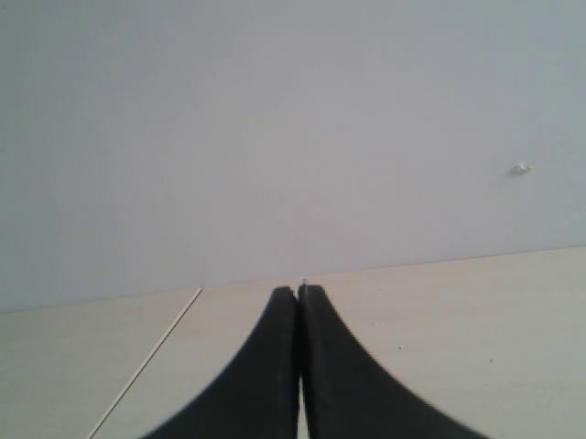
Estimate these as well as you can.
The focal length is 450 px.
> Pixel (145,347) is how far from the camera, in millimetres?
625 millimetres
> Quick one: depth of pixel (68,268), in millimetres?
792 millimetres
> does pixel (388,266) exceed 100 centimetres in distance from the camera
nope
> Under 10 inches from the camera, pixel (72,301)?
nope
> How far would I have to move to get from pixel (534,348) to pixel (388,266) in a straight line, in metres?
0.258 metres
